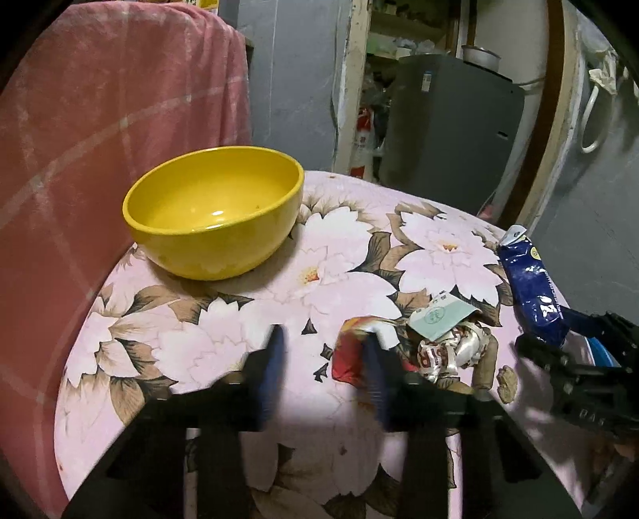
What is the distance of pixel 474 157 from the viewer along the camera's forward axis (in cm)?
84.3

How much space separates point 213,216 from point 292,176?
8.7 cm

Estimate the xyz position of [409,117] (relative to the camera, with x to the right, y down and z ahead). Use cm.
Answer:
(41.1, -70.9, 92.9)

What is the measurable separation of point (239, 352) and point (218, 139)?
0.327 metres

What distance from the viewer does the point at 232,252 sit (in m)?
0.135

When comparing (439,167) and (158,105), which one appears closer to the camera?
(158,105)

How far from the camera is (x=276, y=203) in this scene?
134mm

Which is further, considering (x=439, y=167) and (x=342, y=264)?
(x=439, y=167)

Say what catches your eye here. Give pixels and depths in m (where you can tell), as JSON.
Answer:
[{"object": "pale green paper slip", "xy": [437, 317], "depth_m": 0.138}, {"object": "crumpled white-and-red wrapper", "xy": [447, 353], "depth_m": 0.123}, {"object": "pink checked cloth", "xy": [100, 140]}, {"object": "yellow bowl", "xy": [212, 216], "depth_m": 0.211}, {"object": "red wrapper", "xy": [346, 361], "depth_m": 0.134}, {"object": "floral pink tablecloth", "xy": [224, 347], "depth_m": 0.134}]

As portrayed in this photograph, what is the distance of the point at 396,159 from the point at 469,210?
45.5 cm

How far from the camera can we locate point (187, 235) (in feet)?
0.367

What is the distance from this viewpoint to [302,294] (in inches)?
6.70

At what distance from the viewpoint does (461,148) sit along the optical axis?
0.823m

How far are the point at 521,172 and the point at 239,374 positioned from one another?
1.035 metres

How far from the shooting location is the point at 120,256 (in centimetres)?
16.7

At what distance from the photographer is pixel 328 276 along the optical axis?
0.586ft

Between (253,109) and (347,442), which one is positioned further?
(253,109)

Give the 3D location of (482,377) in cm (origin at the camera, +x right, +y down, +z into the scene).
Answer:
(10.7, 7.1, 12.5)
